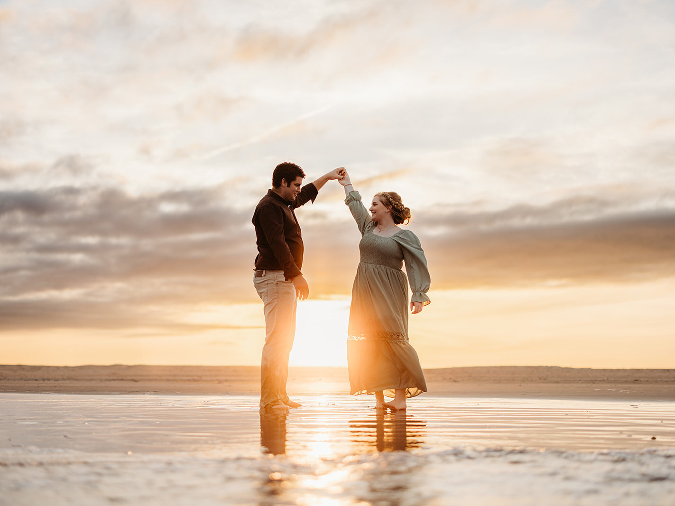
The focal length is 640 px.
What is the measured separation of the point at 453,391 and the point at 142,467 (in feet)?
35.0

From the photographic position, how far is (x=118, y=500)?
2154 mm

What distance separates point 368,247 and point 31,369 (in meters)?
34.3

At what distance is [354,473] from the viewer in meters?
2.65

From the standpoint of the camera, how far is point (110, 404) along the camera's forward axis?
7.66m

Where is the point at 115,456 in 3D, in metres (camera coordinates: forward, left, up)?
(3.14, 1.09, -1.00)

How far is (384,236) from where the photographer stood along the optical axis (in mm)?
7258

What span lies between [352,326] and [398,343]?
0.58 m

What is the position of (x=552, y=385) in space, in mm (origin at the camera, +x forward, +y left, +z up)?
(16548, -5551, -3432)

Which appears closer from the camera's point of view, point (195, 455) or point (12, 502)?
point (12, 502)

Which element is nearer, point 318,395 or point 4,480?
point 4,480

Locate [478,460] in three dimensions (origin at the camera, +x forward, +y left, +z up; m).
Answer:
(3.04, -0.67, -0.99)

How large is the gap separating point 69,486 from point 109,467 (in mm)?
391

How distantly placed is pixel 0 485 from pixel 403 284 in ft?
17.2

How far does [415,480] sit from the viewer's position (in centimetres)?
253

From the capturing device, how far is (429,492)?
231cm

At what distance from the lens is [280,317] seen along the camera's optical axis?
6433 mm

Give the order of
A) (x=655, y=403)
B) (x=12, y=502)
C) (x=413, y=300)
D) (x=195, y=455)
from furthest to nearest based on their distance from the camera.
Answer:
(x=655, y=403)
(x=413, y=300)
(x=195, y=455)
(x=12, y=502)

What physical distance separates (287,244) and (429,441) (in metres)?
3.28

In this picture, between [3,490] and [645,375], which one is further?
[645,375]

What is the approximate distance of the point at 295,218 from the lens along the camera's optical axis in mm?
6926

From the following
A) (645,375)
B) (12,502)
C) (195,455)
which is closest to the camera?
(12,502)

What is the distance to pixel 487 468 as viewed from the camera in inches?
111
